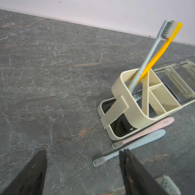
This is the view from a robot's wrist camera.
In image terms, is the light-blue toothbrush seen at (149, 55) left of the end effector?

No

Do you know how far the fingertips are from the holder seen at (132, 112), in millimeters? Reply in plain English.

The gap between the jaw tips and the holder seen at (132, 112) is about 111 millimeters.

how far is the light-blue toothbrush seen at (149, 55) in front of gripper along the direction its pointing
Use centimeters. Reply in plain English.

The fingertips would come level with the light-blue toothbrush seen at (149, 55) after a forward move of 13.1 centimeters.

